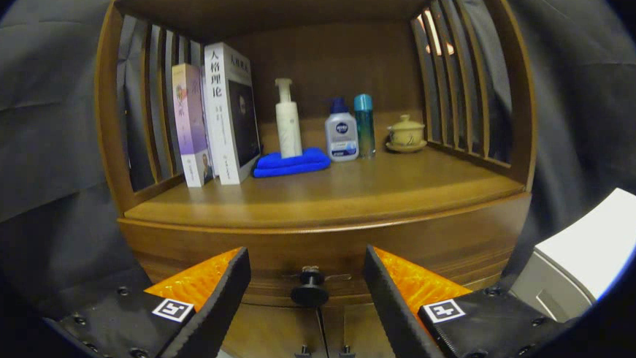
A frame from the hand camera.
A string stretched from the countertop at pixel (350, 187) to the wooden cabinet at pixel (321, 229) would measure 107 millimeters.
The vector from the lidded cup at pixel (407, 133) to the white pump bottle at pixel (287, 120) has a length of 240 millimeters.
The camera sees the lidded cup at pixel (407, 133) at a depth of 449 millimeters.
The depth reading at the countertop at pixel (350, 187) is 315 millimeters.
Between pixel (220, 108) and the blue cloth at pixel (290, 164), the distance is 161 millimeters.
